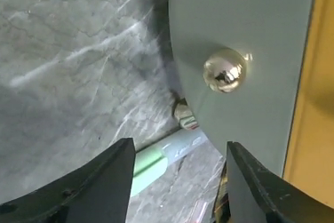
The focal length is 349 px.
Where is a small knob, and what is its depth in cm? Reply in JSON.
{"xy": [225, 69], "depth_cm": 17.5}
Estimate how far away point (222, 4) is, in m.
0.16
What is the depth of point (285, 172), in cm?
21.6
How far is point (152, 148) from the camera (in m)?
0.25
